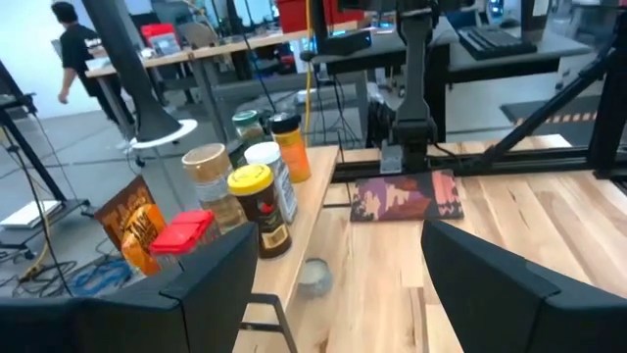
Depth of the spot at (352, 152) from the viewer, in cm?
92.4 centimeters
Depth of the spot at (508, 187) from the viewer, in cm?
65.0 centimeters
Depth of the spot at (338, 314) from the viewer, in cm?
46.6 centimeters
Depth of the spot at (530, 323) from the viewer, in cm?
6.1 centimeters
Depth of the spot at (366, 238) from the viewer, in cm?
59.8 centimeters
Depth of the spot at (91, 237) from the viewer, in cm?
226.3 centimeters
